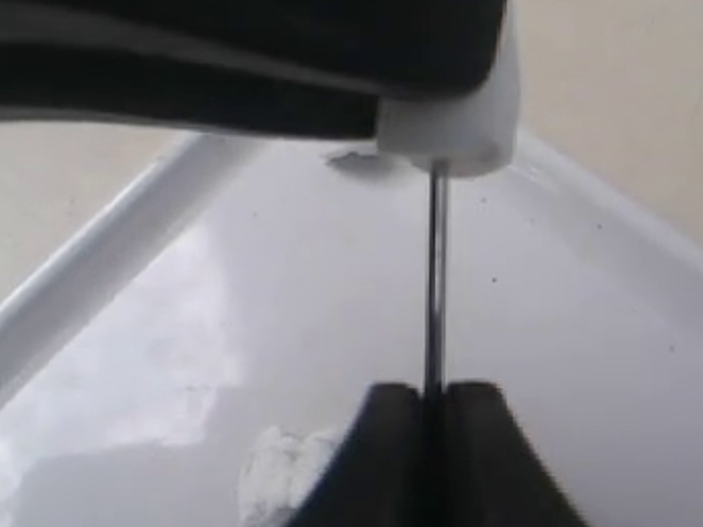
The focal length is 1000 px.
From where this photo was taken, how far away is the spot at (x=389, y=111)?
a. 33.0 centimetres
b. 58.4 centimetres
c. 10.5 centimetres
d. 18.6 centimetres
c. 10.5 centimetres

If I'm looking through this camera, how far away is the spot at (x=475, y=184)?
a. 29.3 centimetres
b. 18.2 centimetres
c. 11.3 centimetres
a. 29.3 centimetres

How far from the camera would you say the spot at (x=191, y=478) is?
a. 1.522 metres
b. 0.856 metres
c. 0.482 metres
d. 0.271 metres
d. 0.271 metres

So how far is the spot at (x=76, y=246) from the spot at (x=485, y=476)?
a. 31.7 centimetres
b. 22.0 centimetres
b. 22.0 centimetres

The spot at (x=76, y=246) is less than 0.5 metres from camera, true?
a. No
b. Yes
b. Yes

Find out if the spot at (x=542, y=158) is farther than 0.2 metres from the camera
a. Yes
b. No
a. Yes

